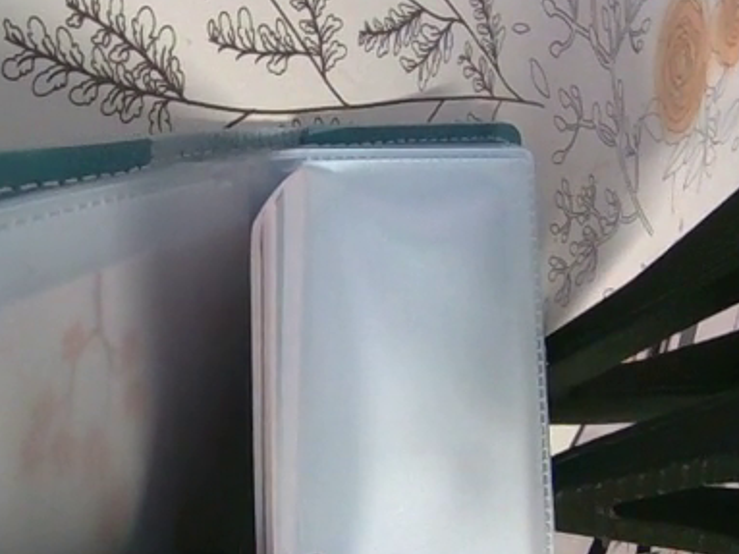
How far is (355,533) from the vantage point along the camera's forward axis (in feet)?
0.416

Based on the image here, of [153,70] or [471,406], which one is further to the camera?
[471,406]

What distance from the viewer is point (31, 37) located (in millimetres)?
88

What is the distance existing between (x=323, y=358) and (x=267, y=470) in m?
0.024

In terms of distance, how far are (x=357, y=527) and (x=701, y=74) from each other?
0.610 feet

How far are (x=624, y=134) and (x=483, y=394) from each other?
0.105 m

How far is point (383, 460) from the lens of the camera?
128mm

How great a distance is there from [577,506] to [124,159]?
0.107 m

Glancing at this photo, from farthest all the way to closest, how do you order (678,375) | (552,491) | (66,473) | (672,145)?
(672,145) > (678,375) > (552,491) > (66,473)

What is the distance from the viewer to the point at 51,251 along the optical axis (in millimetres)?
79

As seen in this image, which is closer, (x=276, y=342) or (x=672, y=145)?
(x=276, y=342)

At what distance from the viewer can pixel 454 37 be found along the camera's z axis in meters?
0.153

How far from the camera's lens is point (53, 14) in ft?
0.294

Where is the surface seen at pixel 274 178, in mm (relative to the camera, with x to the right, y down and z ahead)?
(-13, -14, 116)

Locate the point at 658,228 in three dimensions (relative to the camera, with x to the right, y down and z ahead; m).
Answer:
(0.079, -0.013, 0.246)

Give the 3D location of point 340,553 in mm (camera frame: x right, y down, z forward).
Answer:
(-5, 42, 125)

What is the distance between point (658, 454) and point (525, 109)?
0.236ft

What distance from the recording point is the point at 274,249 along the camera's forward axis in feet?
0.347

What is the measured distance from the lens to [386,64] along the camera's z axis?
13.8 cm

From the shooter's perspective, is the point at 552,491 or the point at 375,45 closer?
the point at 375,45

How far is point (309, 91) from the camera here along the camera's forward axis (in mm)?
125

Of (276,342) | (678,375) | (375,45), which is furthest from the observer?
(678,375)
